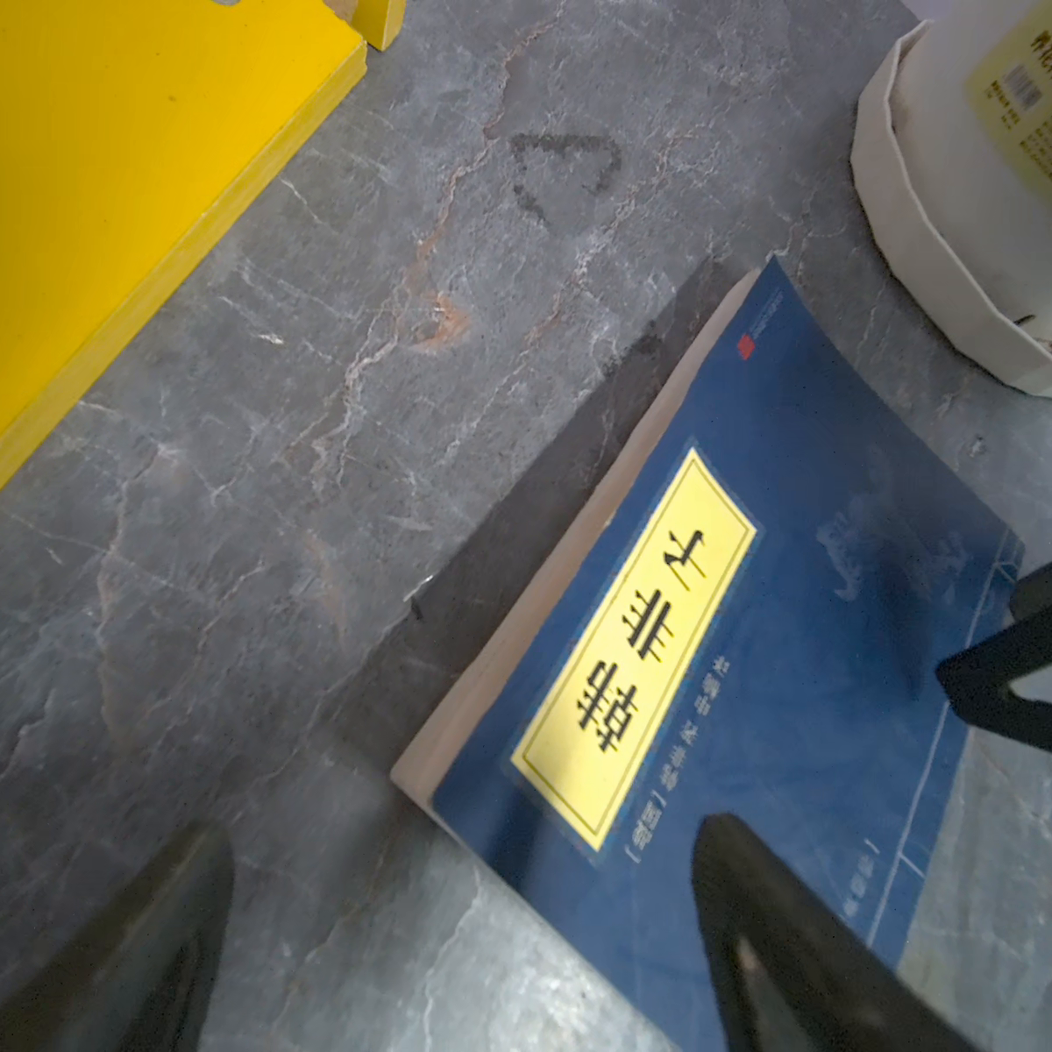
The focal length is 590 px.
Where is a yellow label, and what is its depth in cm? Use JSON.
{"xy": [591, 735], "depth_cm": 12.8}
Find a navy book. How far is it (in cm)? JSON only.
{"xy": [725, 637], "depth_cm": 15.1}
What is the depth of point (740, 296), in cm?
18.0
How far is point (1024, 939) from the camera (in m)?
0.168
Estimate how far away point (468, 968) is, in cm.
12.9
